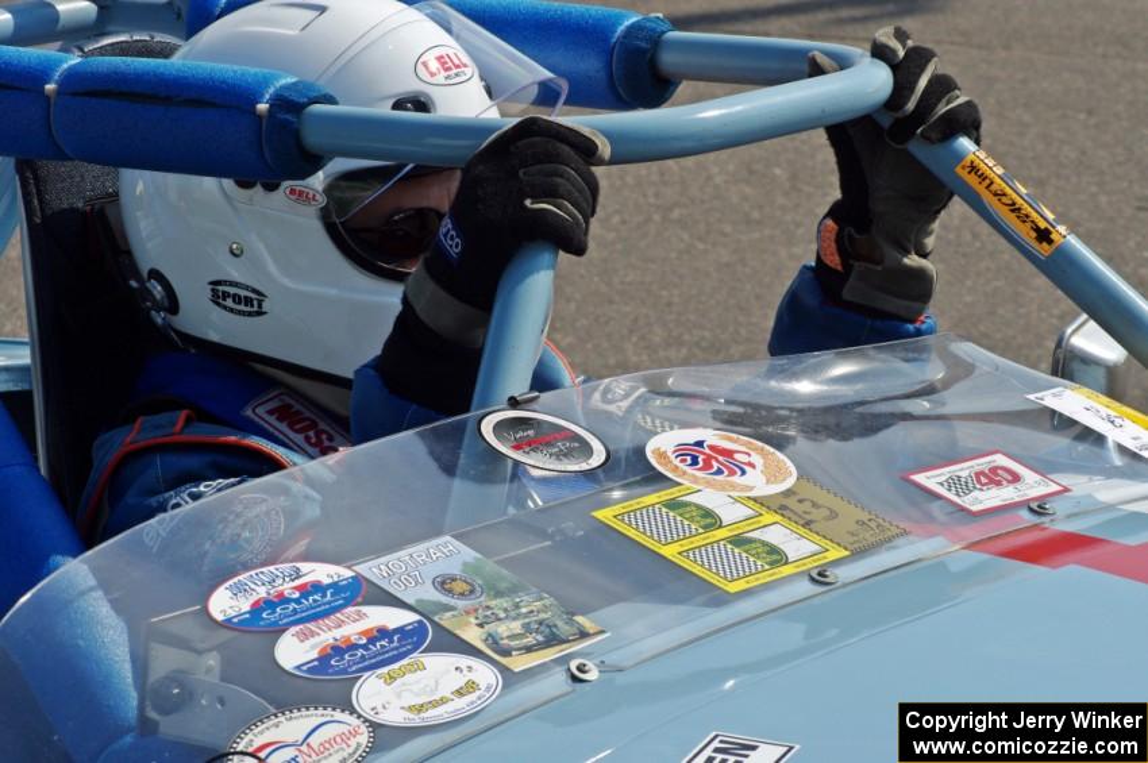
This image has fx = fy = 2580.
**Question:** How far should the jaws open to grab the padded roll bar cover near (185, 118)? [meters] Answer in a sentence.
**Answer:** To fit around the padded roll bar cover near (185, 118), the fingers should spread 0.08 meters.

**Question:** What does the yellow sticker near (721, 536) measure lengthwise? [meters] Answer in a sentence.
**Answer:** The object referred to as the yellow sticker near (721, 536) is roughly 0.16 meters long.

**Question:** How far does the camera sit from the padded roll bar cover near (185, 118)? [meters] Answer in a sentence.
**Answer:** The camera is separated from the padded roll bar cover near (185, 118) by 1.81 meters.

